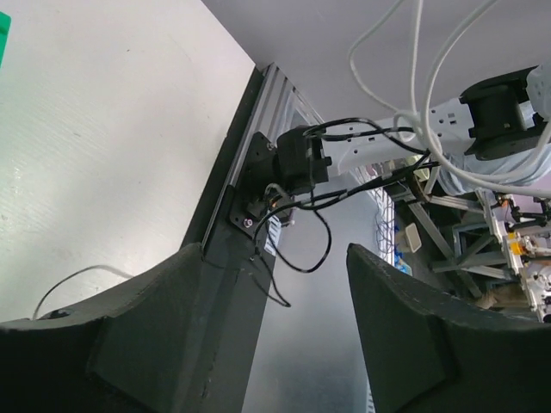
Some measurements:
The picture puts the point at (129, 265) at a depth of 38.0 centimeters.
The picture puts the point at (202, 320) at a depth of 43.0 centimeters.
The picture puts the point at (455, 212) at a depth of 336.8 centimeters.
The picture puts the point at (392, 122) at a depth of 47.8 centimeters.
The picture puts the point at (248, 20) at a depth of 66.2 centimeters.
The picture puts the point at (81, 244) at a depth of 34.6 centimeters.
